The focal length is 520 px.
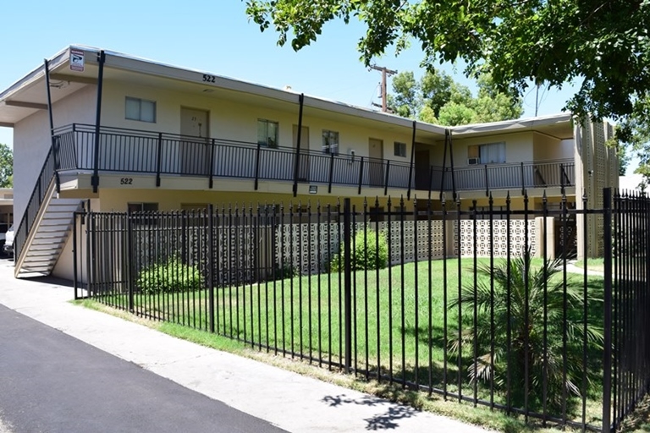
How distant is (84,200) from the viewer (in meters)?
15.5

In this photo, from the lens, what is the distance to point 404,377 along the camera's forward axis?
222 inches

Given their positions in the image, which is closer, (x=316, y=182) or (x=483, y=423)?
(x=483, y=423)

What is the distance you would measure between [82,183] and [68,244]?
5021 millimetres

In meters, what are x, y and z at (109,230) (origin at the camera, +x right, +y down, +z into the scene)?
(-4.58, 0.30, 11.12)

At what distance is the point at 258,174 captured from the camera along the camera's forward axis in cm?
1758

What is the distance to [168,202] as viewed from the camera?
53.6 feet

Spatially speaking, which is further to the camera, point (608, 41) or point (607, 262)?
point (608, 41)

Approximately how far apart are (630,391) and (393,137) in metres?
20.9

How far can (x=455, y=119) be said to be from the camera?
3759cm

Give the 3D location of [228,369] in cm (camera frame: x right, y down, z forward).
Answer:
(-121, 194, 659)

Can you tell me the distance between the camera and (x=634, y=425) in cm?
460

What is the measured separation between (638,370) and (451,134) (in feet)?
69.6

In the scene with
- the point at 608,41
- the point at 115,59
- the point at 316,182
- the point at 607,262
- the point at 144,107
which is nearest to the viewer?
the point at 607,262

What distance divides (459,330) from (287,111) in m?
15.8

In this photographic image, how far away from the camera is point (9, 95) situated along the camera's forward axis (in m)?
16.3

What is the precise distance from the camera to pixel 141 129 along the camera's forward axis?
1582cm

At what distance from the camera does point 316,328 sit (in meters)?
8.32

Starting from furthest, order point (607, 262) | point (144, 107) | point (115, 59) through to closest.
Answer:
point (144, 107) > point (115, 59) > point (607, 262)

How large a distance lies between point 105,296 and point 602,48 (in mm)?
10550

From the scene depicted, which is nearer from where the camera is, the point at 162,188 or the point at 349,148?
the point at 162,188

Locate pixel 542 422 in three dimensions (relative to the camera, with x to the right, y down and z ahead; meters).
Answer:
(1.94, 1.84, 4.68)

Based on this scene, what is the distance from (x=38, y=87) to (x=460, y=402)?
49.8 ft
